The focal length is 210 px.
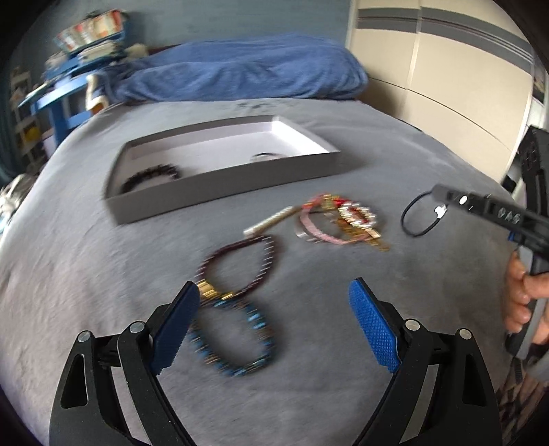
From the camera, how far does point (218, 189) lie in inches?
8.49

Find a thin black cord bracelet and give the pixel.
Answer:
[417,218]

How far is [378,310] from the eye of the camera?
0.258ft

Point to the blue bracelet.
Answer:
(237, 340)

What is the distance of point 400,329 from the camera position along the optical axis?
6.5cm

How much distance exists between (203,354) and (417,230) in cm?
25.4

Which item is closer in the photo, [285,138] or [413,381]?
[413,381]

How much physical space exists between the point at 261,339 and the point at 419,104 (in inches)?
63.31

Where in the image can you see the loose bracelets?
(340, 220)

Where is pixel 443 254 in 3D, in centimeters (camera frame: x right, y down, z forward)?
(19.5, 3.3, 18.5)

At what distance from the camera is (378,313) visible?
0.08 meters

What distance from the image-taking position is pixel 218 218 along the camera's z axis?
0.20 meters

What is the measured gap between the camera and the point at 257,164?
0.707 ft

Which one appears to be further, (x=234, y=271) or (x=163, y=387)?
(x=234, y=271)

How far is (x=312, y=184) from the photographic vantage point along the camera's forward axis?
26.2 centimetres

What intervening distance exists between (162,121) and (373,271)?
1.918ft

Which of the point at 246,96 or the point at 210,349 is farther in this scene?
the point at 246,96

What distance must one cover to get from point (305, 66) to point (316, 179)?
0.87 metres

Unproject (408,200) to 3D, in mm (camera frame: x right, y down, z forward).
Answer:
(194, -37, 260)

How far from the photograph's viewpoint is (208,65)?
0.72 m
